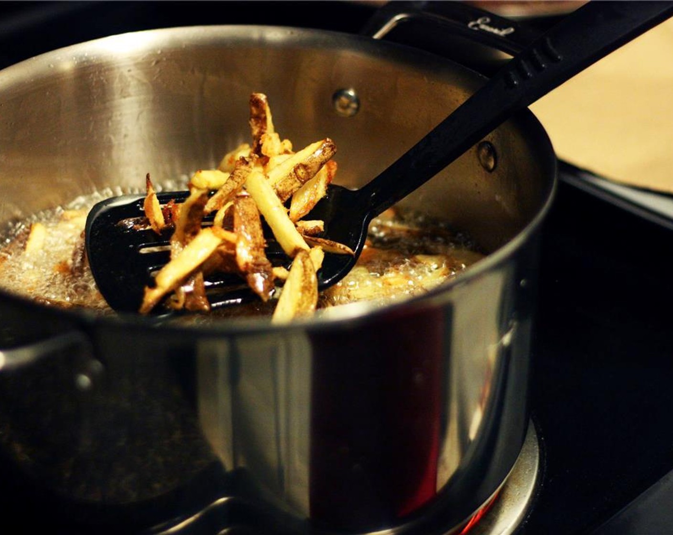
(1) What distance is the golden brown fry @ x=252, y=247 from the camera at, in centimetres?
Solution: Around 49.4 centimetres.
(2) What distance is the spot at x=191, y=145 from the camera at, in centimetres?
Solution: Around 65.7 centimetres.
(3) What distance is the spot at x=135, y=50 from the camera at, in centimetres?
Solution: Around 61.1 centimetres.
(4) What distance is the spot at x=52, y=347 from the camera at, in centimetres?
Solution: Around 40.6 centimetres.
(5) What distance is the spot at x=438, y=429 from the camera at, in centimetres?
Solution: Around 44.7 centimetres.
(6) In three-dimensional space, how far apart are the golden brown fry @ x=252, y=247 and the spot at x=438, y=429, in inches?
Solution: Around 4.3 inches.
